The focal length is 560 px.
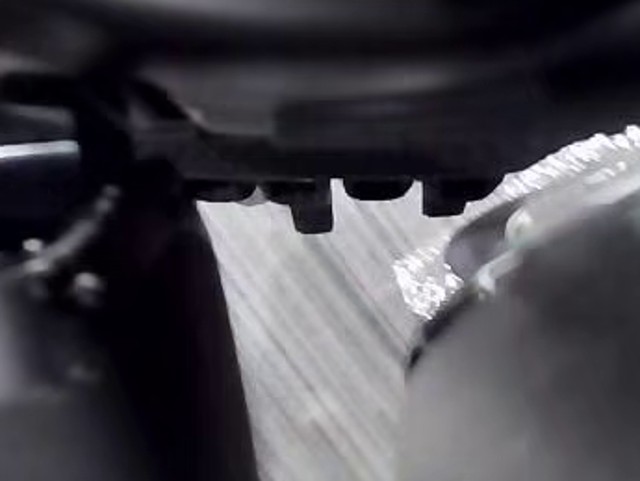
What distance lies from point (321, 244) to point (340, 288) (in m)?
0.056

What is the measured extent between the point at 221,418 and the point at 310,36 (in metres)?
0.037

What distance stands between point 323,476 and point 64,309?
0.730m

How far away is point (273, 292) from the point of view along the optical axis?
2.226 ft

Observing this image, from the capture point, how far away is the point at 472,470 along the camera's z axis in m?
0.178

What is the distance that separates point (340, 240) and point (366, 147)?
0.586 metres

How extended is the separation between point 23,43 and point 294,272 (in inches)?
24.54

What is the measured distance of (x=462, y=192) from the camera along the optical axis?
96mm

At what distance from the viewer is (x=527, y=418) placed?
172 millimetres

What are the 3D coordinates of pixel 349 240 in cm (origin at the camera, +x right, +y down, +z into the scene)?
(3.5, 0.3, 64.2)

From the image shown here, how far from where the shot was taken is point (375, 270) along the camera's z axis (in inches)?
25.20

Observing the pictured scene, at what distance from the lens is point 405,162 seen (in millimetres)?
66

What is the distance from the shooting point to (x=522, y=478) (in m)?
0.161

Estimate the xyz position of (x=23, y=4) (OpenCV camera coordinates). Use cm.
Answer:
(-2.2, -1.7, 4.4)

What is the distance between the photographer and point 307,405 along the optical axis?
693 mm

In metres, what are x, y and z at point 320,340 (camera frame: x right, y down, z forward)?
(0.001, 0.124, 0.673)

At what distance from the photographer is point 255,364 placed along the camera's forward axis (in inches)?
27.74

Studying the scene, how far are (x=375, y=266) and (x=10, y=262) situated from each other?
60.5 centimetres
